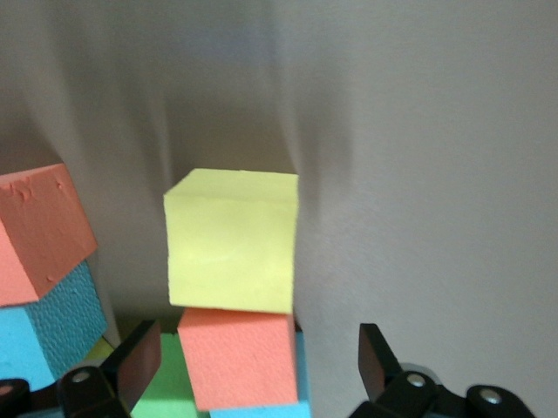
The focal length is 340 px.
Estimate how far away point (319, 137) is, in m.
0.20
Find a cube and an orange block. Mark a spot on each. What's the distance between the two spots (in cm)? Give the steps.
Cube: pixel (231, 219), depth ≈ 15.5 cm
Orange block: pixel (47, 237), depth ≈ 18.5 cm
Difference in the image plane ≈ 10.7 cm
Depth difference = 18.5 - 15.5 = 3.0 cm
Distance = √(difference in the image plane² + depth difference²) = √(10.7² + 3.0²) = 11.1 cm
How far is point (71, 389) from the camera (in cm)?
9.7
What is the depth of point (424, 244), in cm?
22.4
